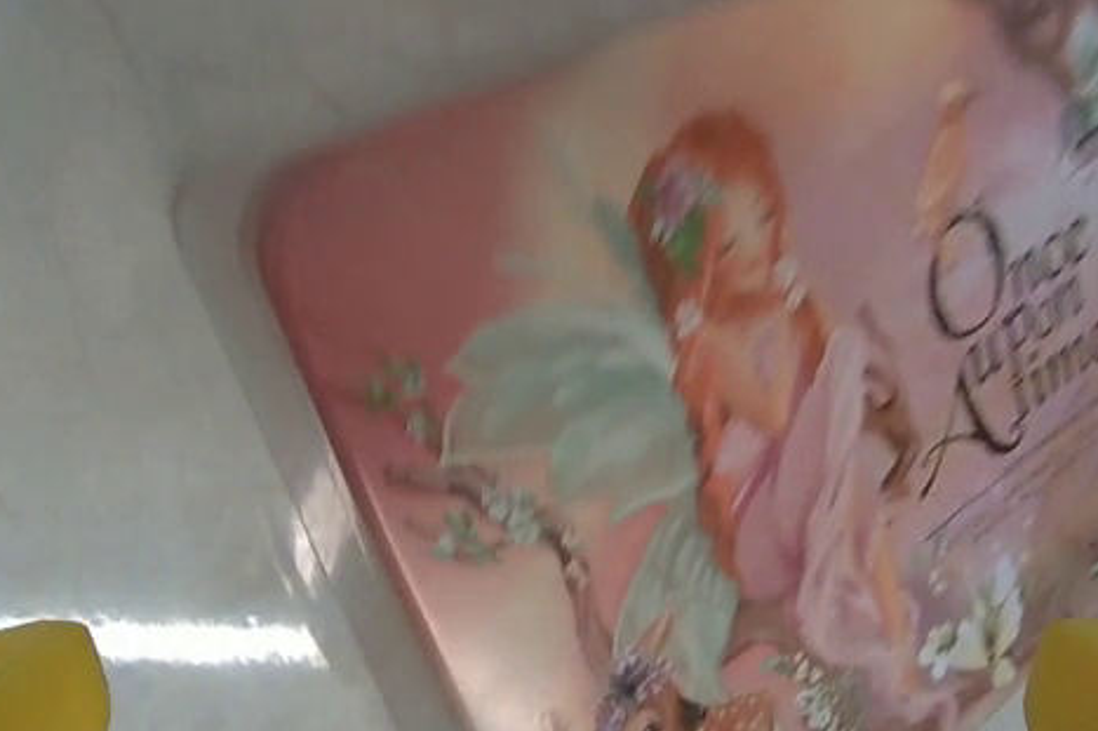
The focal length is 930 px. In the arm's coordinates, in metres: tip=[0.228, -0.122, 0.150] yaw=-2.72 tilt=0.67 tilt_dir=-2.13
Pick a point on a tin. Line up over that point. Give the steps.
Tin: pixel (760, 391)
Where the gripper would land: (387, 542)
Offset right in the picture ≈ 0.070 m
Offset up in the picture ≈ 0.015 m
Picture right, in the arm's axes = (cos(yaw), sin(yaw)) = (cos(-2.72), sin(-2.72)) = (-0.912, -0.409)
Picture up, in the arm's axes = (-sin(yaw), cos(yaw)) = (0.409, -0.912)
Move = offset right * picture right + offset up * picture up = 0.070 * (-0.912, -0.409) + 0.015 * (0.409, -0.912) = (-0.058, -0.042) m
New position = tip + move = (0.228, -0.122) + (-0.058, -0.042) = (0.170, -0.164) m
Length of the move = sqrt((-0.058)^2 + (-0.042)^2) = 0.072 m
Lined up already (within 0.02 m)? 0.072 >= 0.02, so no
